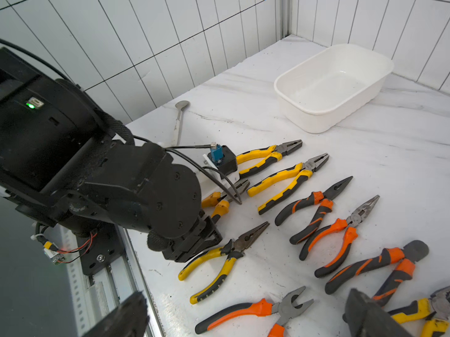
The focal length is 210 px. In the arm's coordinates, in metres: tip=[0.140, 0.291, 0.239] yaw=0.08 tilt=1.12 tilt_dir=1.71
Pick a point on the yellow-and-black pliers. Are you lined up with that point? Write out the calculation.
Yellow-and-black pliers: pixel (271, 153)
Going straight down, the gripper lands at: (268, 336)
Error right in the picture ≈ 0.021 m
Error up in the picture ≈ 0.288 m
Picture right, in the arm's axes = (cos(yaw), sin(yaw)) = (cos(0.08), sin(0.08)) = (0.997, 0.080)
Picture up, in the arm's axes = (-sin(yaw), cos(yaw)) = (-0.080, 0.997)
Move = error right × picture right + error up × picture up = 0.021 × (0.997, 0.080) + 0.288 × (-0.080, 0.997) = (-0.002, 0.289) m
Target = tip + move = (0.140, 0.291) + (-0.002, 0.289) = (0.138, 0.580) m
Distance to move = √((-0.002)² + 0.289²) = 0.289 m
Lined up (within 0.02 m)? 0.289 ≥ 0.02, so no
